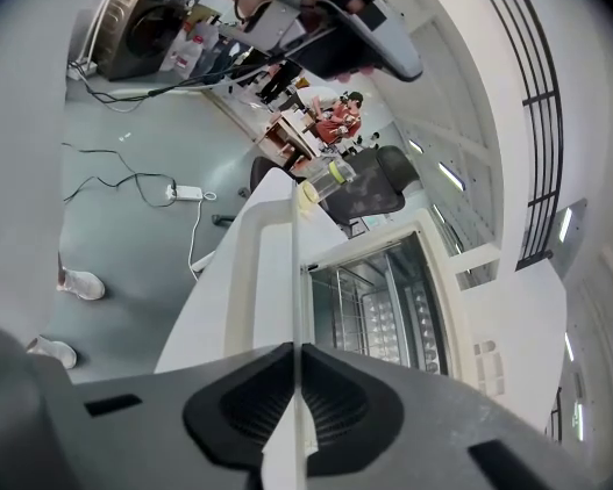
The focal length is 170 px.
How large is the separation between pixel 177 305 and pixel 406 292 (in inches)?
38.49

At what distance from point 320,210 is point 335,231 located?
0.093 metres

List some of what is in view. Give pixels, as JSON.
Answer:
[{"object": "wire rack", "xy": [378, 304]}]

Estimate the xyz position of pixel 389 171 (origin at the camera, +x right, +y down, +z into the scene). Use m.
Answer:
(0.517, -0.464, 1.016)

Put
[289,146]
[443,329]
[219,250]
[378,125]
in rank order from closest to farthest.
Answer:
[443,329]
[219,250]
[289,146]
[378,125]

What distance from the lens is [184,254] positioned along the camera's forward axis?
0.850 meters

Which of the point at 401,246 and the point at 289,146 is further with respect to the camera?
the point at 289,146

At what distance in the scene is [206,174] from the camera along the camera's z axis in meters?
1.174

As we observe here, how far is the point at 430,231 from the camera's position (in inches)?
8.68

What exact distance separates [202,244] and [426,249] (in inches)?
42.90

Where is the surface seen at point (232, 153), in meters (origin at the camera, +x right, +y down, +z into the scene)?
(-0.701, -0.888, 1.510)

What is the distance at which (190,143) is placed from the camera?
1.148m

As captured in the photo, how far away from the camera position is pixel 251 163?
1.696m

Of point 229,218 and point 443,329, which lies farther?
point 229,218

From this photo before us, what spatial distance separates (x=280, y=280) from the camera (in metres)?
0.335

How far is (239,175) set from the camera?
4.797 ft

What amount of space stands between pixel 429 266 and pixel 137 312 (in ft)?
3.400

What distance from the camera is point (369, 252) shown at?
0.970ft
